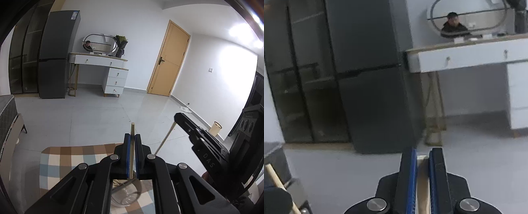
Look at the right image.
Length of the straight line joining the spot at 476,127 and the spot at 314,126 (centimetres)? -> That's roughly 134.7 centimetres.
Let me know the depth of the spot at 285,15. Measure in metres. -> 1.830 metres or so.
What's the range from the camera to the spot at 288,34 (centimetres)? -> Roughly 187.0 centimetres from the viewpoint.
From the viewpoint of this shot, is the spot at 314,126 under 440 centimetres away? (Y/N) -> Y
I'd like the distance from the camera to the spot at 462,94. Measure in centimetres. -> Roughly 206.2 centimetres.
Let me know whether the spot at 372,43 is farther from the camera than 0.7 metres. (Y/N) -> Y
